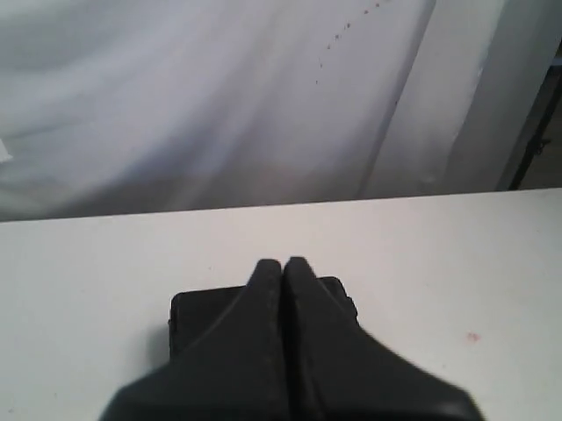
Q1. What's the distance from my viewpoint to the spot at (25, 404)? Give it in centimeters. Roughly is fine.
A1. It's 46 centimeters away.

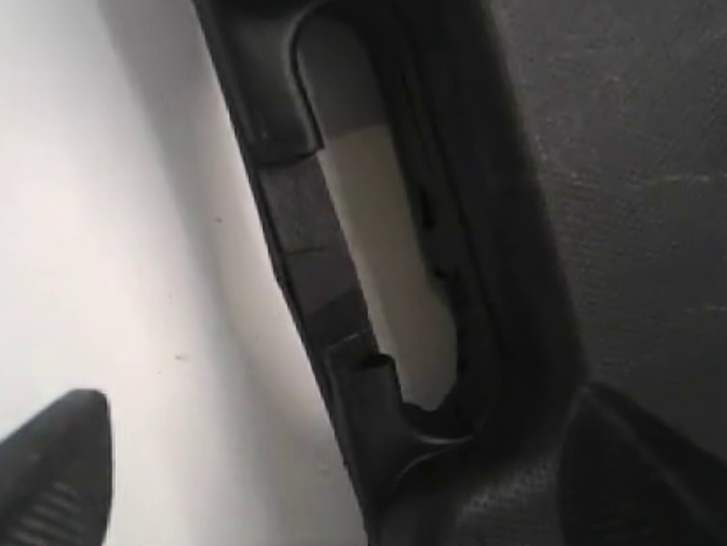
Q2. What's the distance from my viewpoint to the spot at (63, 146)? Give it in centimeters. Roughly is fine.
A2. It's 20 centimeters away.

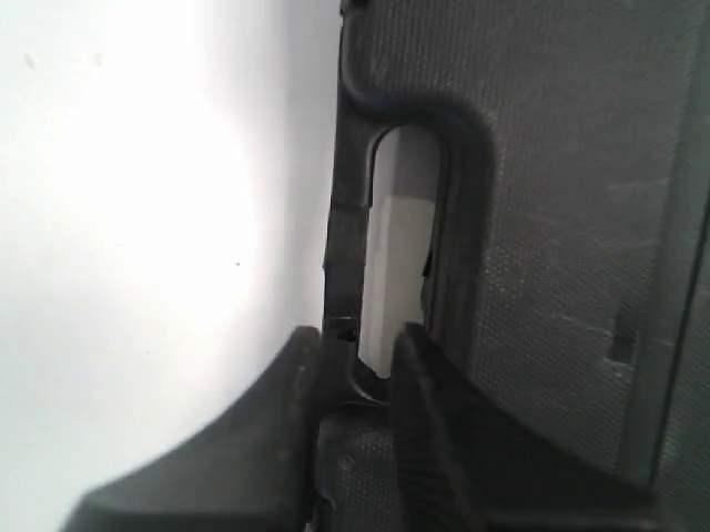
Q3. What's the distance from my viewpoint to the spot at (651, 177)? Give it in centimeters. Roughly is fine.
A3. It's 17 centimeters away.

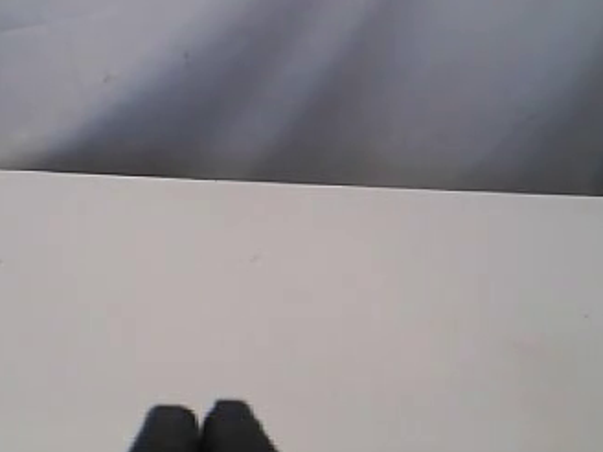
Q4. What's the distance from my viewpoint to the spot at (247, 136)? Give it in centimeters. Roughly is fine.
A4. It's 90 centimeters away.

